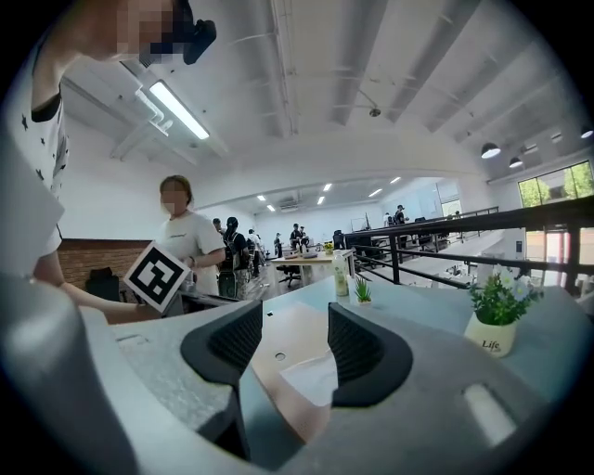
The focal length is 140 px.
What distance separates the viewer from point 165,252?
13.5 centimetres

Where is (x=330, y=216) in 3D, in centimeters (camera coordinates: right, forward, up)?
(134.0, 511.7, 72.3)

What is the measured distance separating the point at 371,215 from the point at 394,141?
2830 mm

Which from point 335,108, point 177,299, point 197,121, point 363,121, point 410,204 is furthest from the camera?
point 410,204

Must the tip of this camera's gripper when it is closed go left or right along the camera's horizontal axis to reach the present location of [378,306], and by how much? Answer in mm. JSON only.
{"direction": "right", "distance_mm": 317}

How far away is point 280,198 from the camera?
16.160ft

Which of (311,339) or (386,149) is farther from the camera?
(386,149)

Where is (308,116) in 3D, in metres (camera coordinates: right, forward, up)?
(0.293, 2.479, 2.584)

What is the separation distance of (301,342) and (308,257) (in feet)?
5.728

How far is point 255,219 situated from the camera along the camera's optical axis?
5.245 meters

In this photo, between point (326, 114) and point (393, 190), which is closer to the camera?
point (326, 114)

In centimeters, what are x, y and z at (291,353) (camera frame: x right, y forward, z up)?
(-0.8, 30.7, -31.1)

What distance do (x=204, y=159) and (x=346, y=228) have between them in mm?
5045

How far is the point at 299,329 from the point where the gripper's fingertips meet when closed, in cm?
39.9

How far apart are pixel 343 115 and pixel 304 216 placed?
3.431 metres

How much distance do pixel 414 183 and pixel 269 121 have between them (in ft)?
16.755

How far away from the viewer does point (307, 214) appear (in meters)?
5.171

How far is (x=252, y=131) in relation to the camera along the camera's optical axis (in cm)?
254.8

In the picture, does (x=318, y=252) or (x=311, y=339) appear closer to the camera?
(x=311, y=339)

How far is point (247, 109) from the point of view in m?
1.956

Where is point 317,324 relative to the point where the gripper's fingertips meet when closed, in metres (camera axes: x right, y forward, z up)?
(0.085, 0.321, -0.248)

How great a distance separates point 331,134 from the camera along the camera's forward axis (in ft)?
9.228

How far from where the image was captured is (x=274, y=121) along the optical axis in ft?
7.839

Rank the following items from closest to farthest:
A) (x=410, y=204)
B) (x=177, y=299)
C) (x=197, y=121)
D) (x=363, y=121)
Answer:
(x=177, y=299), (x=197, y=121), (x=363, y=121), (x=410, y=204)

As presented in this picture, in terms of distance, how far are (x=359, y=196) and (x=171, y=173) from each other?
5923mm

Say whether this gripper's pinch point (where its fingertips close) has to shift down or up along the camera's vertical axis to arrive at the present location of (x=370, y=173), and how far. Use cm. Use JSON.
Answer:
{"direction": "up", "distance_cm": 142.9}

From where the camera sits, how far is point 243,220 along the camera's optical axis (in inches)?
198.21
